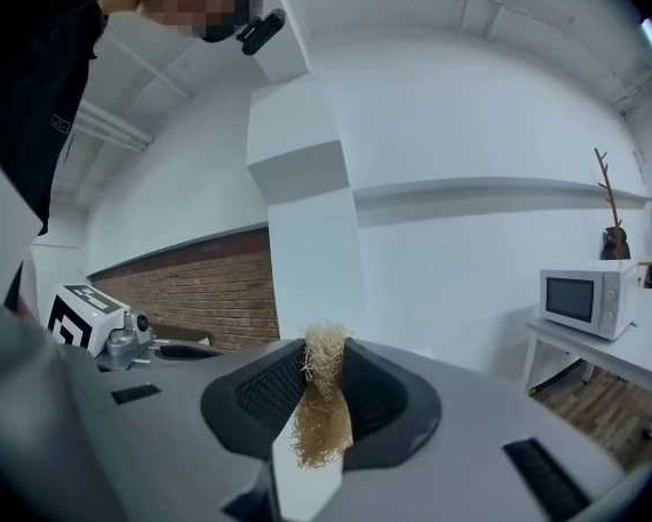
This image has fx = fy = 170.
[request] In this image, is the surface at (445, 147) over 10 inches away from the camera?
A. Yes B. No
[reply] A.
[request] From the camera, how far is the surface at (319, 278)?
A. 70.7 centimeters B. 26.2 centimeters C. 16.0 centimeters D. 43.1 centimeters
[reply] A.
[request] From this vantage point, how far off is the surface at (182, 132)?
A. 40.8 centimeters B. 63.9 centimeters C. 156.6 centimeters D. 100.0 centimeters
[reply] D.
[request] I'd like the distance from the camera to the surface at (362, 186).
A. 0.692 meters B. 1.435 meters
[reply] A.
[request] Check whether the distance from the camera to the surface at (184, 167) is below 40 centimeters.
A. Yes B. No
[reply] B.
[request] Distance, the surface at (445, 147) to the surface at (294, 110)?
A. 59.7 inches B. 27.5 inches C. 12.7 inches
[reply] B.
